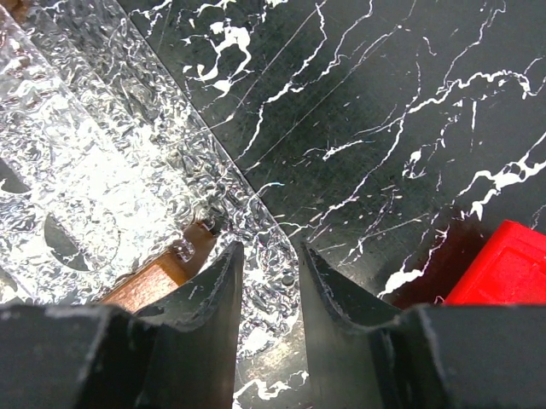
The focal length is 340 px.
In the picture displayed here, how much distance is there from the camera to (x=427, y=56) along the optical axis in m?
0.21

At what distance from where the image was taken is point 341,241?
226 millimetres

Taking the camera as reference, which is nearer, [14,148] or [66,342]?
[66,342]

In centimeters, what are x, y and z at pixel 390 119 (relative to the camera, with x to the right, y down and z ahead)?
(7.3, -5.7, 21.3)

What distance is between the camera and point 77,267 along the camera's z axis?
0.22 metres

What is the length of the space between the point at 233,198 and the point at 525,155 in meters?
0.20

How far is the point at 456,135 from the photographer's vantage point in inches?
8.47

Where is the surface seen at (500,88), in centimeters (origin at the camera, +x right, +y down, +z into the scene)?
(14.3, -7.7, 21.0)

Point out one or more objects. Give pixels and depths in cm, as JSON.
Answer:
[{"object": "wooden handle", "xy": [149, 281], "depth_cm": 14.1}, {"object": "tray", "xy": [85, 170], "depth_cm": 14.6}]

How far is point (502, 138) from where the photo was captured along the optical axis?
0.22m

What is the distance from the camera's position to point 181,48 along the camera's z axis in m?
0.20

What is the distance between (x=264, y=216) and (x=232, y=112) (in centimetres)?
6.9

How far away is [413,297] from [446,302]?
0.03 meters

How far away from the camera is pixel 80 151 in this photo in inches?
5.69

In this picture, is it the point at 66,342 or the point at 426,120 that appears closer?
the point at 66,342

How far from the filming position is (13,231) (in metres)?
0.15

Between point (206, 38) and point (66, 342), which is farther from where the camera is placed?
point (206, 38)

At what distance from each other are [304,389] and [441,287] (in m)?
0.12
